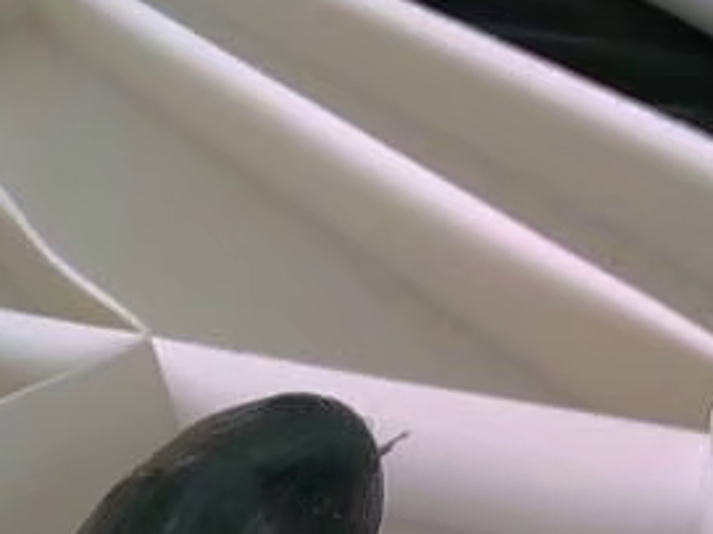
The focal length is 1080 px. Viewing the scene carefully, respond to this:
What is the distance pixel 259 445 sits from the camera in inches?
3.30

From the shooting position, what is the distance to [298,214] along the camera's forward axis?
0.313m

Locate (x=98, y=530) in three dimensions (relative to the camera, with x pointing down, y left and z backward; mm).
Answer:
(17, 17, -72)

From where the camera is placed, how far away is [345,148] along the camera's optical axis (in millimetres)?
281

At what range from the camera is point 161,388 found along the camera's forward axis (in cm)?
20.3

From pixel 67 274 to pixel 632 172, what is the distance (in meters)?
0.133

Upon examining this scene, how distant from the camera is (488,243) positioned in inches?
9.64

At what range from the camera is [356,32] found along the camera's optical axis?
0.346m

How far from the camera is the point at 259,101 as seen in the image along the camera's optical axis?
1.011 feet

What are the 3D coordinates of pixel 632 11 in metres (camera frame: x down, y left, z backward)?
(-0.097, -0.105, -0.407)

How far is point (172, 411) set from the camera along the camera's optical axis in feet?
0.680

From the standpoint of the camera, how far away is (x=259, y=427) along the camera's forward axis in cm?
8.8

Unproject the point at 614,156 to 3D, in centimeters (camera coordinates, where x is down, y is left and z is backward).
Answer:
(-2.8, -6.5, -26.7)
